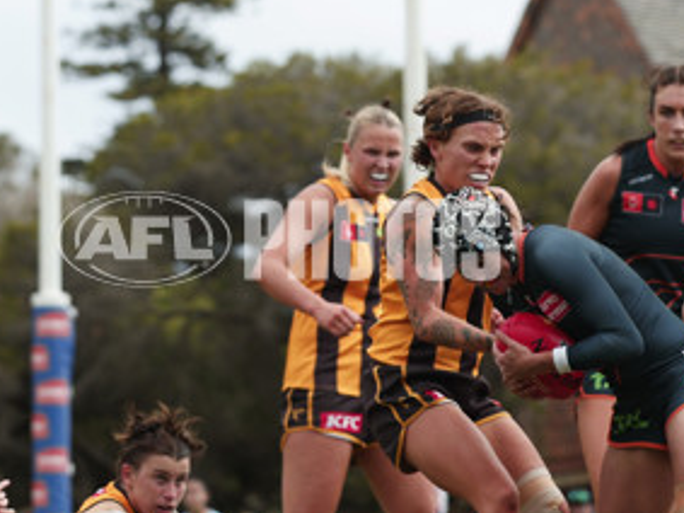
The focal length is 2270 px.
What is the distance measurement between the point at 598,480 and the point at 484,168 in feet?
4.89

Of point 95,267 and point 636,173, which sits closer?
point 636,173

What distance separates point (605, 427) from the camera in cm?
1009

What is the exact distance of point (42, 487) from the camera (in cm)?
2055

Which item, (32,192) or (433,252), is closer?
(433,252)

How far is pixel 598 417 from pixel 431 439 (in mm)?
1259

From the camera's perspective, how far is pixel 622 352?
8517 millimetres

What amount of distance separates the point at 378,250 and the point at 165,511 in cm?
180

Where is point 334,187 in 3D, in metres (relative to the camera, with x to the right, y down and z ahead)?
(-0.03, -0.32, 10.48)

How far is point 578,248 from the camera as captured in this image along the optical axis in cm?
860

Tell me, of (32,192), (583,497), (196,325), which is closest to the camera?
(583,497)

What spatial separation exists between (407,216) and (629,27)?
4532cm

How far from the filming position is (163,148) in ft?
151

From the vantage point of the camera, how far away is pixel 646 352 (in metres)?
8.89

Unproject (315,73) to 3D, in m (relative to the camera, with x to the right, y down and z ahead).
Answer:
(-0.57, -3.90, 48.51)

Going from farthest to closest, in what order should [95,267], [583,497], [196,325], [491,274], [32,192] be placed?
1. [32,192]
2. [196,325]
3. [95,267]
4. [583,497]
5. [491,274]

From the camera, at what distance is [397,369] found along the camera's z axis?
30.7ft

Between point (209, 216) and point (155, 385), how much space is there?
1031 cm

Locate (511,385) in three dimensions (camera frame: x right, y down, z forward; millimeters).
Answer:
(642, 491, 8649)

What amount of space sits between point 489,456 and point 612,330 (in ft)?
2.74

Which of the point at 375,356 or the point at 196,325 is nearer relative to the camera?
the point at 375,356

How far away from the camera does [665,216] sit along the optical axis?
10204 millimetres

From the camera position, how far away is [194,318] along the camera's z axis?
4439 cm
